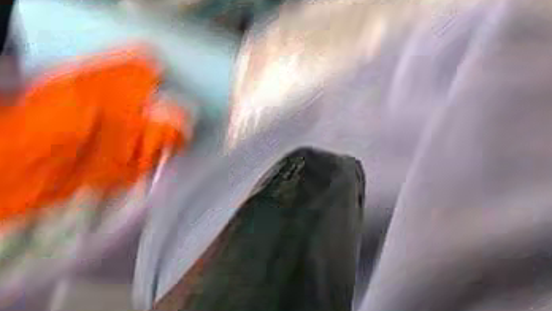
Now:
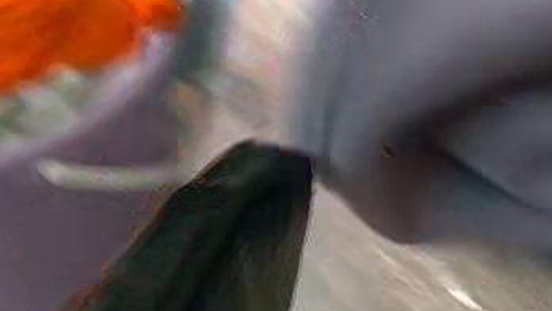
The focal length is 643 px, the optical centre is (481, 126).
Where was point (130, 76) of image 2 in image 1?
[139, 201]
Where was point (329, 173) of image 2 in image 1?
on the gripper
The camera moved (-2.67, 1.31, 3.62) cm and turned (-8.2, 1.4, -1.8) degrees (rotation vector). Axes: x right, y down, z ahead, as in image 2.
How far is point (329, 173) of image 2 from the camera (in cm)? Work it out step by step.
Same point in image 1: it moves with the camera, so can't triangulate
Estimated depth ≈ 10.6 cm
